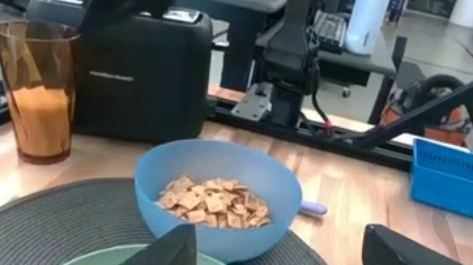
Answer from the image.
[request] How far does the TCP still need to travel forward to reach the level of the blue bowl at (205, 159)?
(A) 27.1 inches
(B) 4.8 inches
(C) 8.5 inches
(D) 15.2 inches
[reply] (D) 15.2 inches
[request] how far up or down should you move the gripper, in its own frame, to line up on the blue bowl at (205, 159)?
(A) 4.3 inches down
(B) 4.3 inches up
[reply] (A) 4.3 inches down
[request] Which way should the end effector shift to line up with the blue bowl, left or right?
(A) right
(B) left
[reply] (B) left
